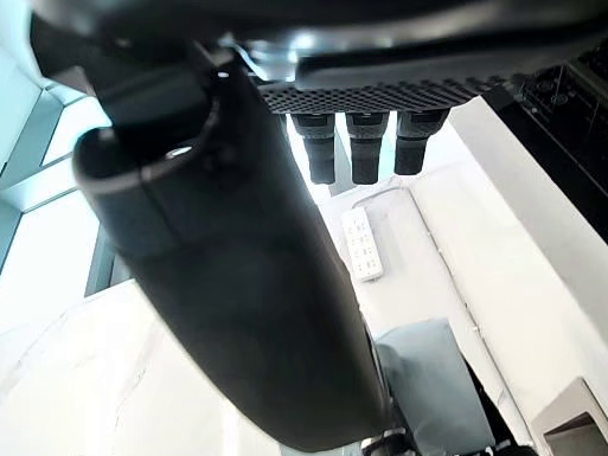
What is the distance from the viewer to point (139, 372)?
3.191 feet

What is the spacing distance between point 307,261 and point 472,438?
17.4 centimetres

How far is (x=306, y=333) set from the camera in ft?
0.214

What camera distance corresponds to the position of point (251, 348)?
2.55 inches

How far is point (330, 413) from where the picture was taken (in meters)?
0.075

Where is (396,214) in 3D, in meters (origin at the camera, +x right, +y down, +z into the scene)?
(0.249, -0.036, 0.953)

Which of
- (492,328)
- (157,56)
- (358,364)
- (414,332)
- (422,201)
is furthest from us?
(422,201)

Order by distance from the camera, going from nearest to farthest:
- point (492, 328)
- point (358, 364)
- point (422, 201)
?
1. point (358, 364)
2. point (492, 328)
3. point (422, 201)

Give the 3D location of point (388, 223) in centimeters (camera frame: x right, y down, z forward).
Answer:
(22.6, -1.3, 95.0)

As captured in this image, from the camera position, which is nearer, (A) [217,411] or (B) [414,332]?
(B) [414,332]

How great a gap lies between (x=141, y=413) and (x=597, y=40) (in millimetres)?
1059

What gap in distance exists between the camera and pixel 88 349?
3.599 ft

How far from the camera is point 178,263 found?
0.057m

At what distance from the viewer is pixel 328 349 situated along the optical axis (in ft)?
0.225

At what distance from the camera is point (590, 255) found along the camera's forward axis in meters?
0.229

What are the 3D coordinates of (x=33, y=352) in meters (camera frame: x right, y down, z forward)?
(-0.827, 0.381, 1.202)

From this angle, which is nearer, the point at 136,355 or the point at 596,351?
the point at 596,351

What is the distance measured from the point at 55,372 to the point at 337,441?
51.29 inches

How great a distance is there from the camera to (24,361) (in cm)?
119.7

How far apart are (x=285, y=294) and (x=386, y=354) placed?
15.0 cm

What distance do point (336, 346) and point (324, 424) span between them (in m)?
0.020

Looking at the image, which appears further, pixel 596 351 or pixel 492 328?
pixel 492 328

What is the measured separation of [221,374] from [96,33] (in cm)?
5.6
